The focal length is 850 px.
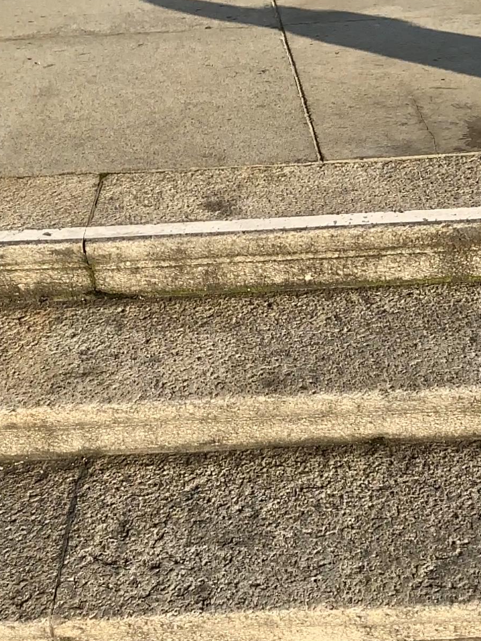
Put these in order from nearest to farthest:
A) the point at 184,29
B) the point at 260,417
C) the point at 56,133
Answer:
1. the point at 260,417
2. the point at 56,133
3. the point at 184,29

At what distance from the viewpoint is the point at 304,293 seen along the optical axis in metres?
1.63

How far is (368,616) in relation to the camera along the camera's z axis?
1.17 meters

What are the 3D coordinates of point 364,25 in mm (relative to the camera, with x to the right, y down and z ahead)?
(434, -1035, 2980)

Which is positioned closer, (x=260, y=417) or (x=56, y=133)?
(x=260, y=417)

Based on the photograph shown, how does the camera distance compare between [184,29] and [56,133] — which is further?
[184,29]

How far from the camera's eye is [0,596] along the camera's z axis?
3.93ft

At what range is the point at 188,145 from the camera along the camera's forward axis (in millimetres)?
1988

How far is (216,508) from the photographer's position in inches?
52.6

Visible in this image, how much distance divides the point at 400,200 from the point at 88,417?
73 centimetres

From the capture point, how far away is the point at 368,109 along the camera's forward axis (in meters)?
2.15

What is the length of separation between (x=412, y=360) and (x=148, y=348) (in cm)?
45

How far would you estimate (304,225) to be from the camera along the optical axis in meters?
1.56

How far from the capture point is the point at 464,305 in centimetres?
157

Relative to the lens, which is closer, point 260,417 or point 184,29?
point 260,417

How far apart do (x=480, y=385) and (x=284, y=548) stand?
41 centimetres

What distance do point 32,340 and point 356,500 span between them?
638 millimetres

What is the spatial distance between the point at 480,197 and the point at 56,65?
5.23 feet

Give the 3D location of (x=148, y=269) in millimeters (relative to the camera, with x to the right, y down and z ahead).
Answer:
(-173, -97, 1593)

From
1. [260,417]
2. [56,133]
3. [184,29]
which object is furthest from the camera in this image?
[184,29]

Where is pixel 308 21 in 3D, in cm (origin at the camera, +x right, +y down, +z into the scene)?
(25, -108, 307)

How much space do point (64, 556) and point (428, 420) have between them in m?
0.61

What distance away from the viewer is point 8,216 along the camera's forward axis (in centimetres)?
164
